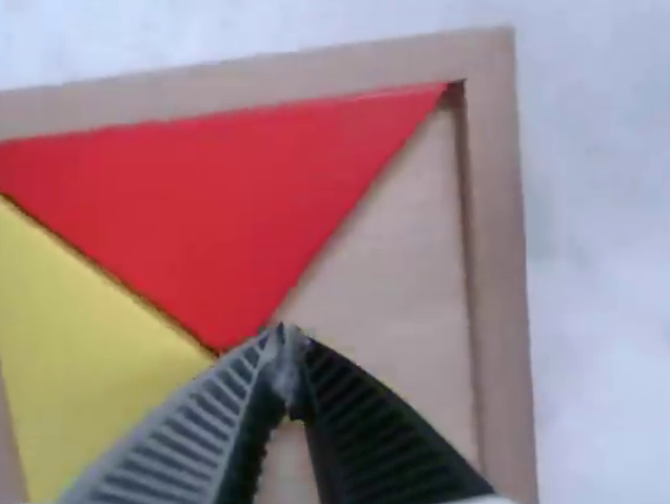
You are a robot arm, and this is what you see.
distance from the square wooden tray at (491,261) to the large red triangle at (208,205) is roughly 6.0 centimeters
The distance from the camera to the large red triangle at (208,205) comes out to 11.4 centimeters.
Of the spot at (633,431) and the spot at (346,411), the one with the larger depth is the spot at (633,431).
The square wooden tray at (491,261) sits 11.8 centimeters from the camera.
For the spot at (3,82) versus the spot at (163,467), closer to the camera is the spot at (163,467).
Measured in 3D, the distance from the spot at (205,249) to the large yellow triangle at (66,359) is 3.9 centimeters.
